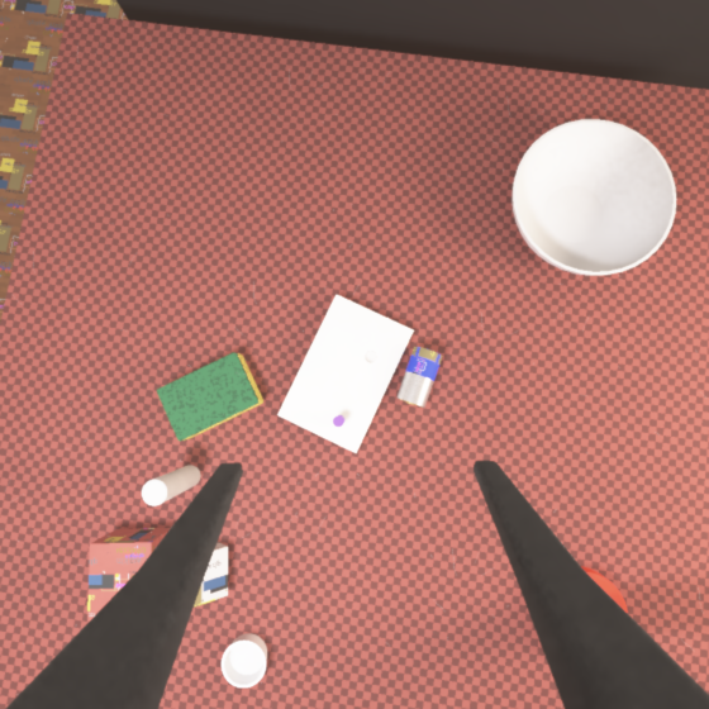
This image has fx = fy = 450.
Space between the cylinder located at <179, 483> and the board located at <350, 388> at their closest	112mm
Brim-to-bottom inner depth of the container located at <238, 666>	15mm
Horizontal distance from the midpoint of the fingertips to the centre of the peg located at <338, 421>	25mm
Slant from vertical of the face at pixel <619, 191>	57 deg
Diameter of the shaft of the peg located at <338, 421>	13mm
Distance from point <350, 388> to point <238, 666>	326mm
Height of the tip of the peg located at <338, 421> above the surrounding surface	21mm
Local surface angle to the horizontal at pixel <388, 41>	90 deg
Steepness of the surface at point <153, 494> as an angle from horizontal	0 deg
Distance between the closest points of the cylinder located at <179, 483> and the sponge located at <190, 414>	30mm
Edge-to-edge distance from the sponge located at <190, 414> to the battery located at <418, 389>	152mm
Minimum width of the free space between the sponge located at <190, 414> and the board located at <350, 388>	24mm
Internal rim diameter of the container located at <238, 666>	42mm
